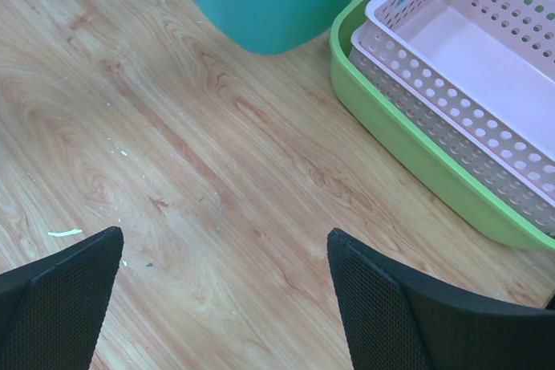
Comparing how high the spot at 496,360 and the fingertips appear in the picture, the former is lower.
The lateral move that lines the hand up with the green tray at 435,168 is 21.0 centimeters right.
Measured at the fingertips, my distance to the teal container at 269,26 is 35.8 centimeters.
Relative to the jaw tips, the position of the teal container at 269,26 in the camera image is higher.
